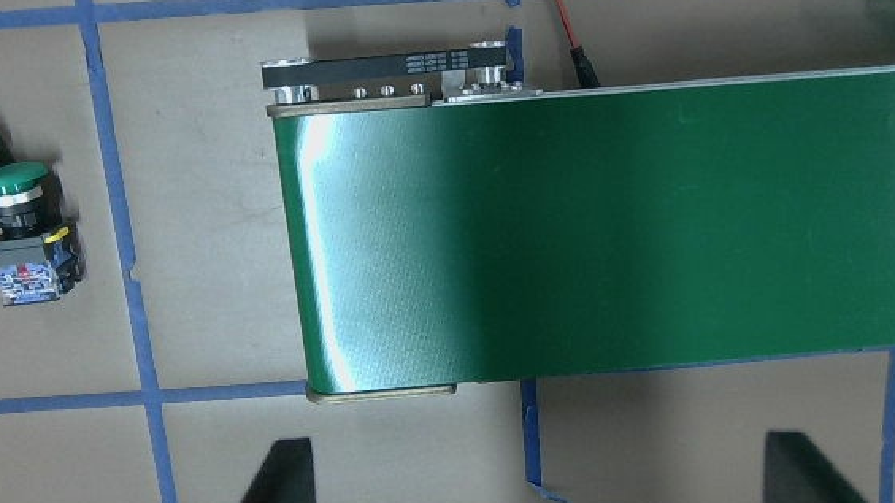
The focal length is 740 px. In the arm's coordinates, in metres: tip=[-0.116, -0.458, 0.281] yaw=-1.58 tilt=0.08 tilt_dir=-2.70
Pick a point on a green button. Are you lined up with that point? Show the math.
Green button: pixel (18, 176)
Where the gripper would land: (487, 222)
Error right in the image: about -0.257 m
Error up in the image: about 0.021 m
Image right, in the arm's axes = (cos(yaw), sin(yaw)) = (cos(-1.58), sin(-1.58)) = (-0.009, -1.000)
Image up, in the arm's axes = (-sin(yaw), cos(yaw)) = (1.000, -0.009)
Move = error right * image right + error up * image up = -0.257 * (-0.009, -1.000) + 0.021 * (1.000, -0.009) = (0.023, 0.257) m
New position = tip + move = (-0.116, -0.458) + (0.023, 0.257) = (-0.093, -0.201) m
Length of the move = sqrt(0.023^2 + 0.257^2) = 0.258 m
Lined up (within 0.02 m)? 0.258 >= 0.02, so no
